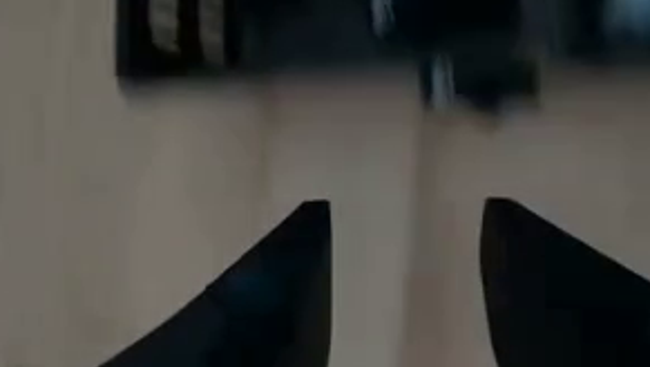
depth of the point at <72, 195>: 26.0 centimeters
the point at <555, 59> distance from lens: 16.3 centimeters
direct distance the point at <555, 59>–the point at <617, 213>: 6.5 centimeters
